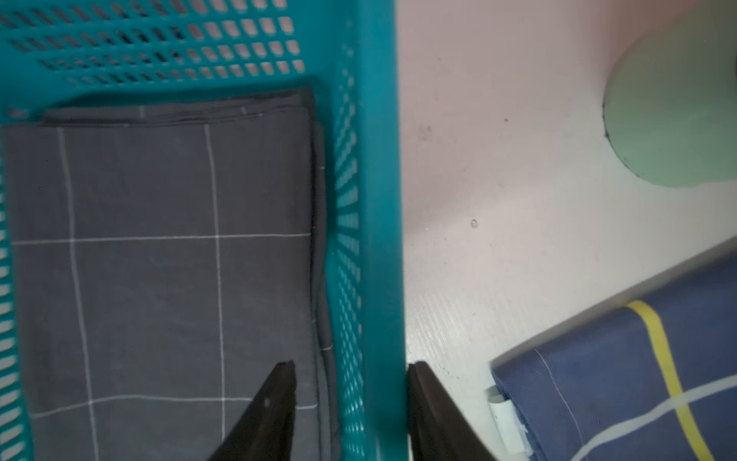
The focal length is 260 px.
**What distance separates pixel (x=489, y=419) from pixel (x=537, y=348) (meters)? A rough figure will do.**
roughly 0.06 meters

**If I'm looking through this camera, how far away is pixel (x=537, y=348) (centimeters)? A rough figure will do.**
roughly 19 centimeters

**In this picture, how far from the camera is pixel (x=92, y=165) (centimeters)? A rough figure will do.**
roughly 16 centimeters

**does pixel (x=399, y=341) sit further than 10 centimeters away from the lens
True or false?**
false

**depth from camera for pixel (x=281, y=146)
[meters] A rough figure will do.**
roughly 0.16 meters

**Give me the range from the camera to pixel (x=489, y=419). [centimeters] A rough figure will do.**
roughly 20 centimeters

